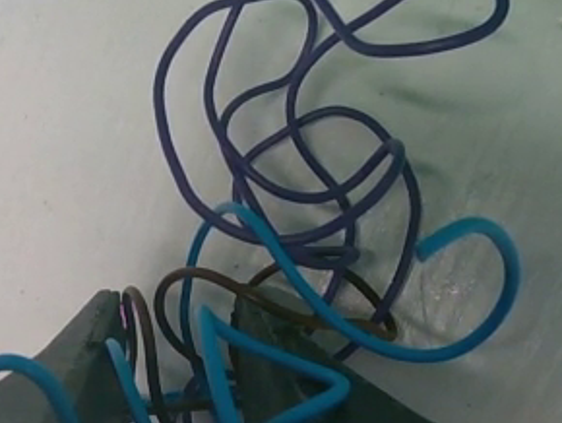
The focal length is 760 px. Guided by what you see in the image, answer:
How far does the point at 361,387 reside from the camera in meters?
0.10

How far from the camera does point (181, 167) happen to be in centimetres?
16.3

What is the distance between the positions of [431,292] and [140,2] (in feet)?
0.30

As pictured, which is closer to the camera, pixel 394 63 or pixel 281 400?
pixel 281 400

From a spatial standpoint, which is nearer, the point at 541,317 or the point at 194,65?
the point at 541,317

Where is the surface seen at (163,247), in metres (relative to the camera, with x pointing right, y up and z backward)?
(-0.025, -0.008, -0.162)

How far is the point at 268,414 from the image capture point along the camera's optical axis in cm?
10.1

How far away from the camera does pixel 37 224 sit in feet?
0.57

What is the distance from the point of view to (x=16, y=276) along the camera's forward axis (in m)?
0.17

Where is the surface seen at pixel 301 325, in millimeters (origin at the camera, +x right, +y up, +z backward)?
(4, -22, -146)

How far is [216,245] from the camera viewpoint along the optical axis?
0.517 feet

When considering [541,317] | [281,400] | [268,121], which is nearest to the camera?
[281,400]

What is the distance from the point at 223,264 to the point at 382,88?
0.05 meters

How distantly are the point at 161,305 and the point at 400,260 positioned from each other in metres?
0.05

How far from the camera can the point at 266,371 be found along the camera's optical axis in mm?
103

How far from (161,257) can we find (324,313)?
3.9 cm

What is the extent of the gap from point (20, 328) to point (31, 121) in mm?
50

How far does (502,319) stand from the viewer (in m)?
0.14

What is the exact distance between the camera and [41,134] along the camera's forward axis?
0.576 feet

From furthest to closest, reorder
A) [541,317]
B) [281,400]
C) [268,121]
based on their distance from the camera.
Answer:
[268,121] > [541,317] > [281,400]

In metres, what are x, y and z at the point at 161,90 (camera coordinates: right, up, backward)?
(-0.027, 0.027, -0.166)

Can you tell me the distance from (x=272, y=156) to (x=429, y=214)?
0.03 metres

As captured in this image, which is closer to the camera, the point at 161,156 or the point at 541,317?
the point at 541,317
